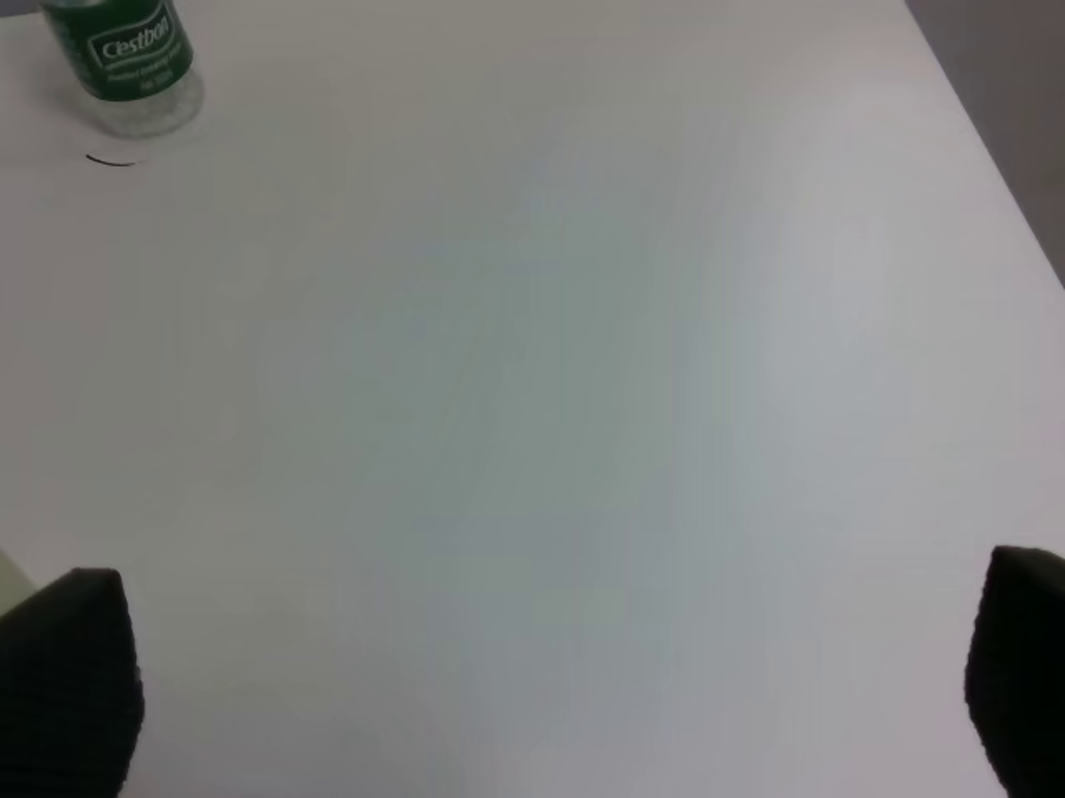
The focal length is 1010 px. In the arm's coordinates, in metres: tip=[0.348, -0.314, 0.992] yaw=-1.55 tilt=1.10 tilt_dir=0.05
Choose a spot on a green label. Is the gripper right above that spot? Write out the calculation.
Green label: at (120, 59)
Going straight down, the gripper lands: below the picture
Error right in the picture ~ -0.183 m
Error up in the picture ~ 0.359 m
Picture right, in the arm's axes = (cos(yaw), sin(yaw)) = (cos(-1.55), sin(-1.55)) = (0.021, -1.000)
Picture up, in the arm's axes = (-sin(yaw), cos(yaw)) = (1.000, 0.021)
Move = error right * picture right + error up * picture up = -0.183 * (0.021, -1.000) + 0.359 * (1.000, 0.021) = (0.355, 0.191) m
Target = tip + move = (0.348, -0.314) + (0.355, 0.191) = (0.703, -0.123) m
Distance to move = sqrt(0.355**2 + 0.191**2) = 0.403 m
Lined up (within 0.02 m)? 0.403 >= 0.02, so no
